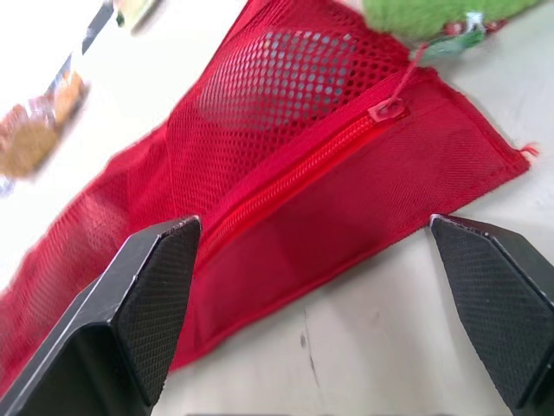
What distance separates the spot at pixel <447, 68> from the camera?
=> 0.106 m.
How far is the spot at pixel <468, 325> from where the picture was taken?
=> 0.083 m.
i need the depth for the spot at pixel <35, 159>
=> 0.508 m.
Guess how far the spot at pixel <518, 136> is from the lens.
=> 0.092 m.
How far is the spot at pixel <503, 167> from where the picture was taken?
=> 0.092 m.
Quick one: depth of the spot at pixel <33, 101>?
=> 0.509 m.
